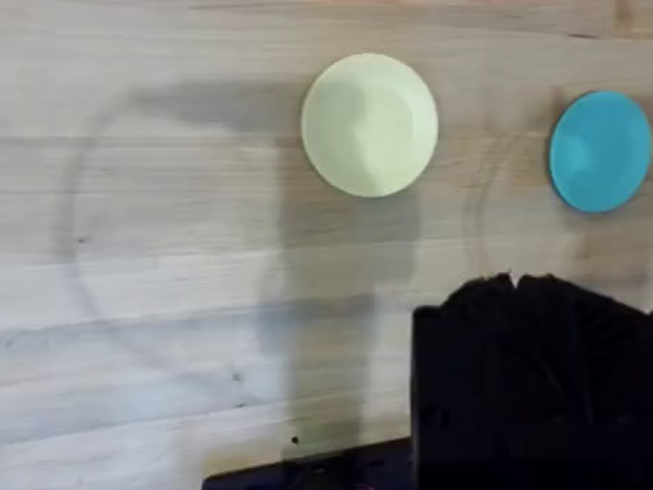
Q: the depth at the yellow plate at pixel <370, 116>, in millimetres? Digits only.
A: 412
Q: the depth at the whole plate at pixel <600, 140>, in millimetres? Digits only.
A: 480
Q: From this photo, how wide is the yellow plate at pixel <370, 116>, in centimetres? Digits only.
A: 11.3
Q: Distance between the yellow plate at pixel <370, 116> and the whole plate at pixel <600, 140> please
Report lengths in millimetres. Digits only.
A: 229
